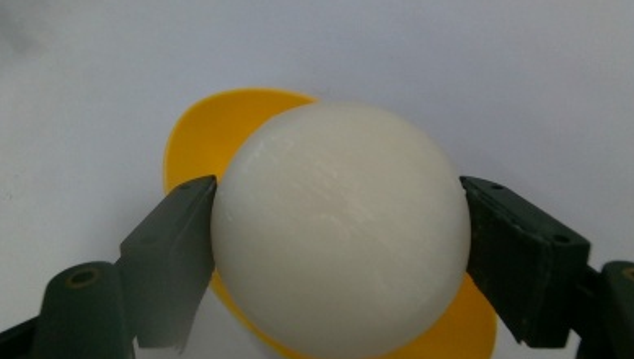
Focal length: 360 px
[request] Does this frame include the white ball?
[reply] Yep
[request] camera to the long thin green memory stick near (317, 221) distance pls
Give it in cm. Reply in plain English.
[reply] No long thin green memory stick in view, so I can't say.
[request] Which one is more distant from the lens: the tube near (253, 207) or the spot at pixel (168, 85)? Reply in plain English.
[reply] There isn't a tube in this view.
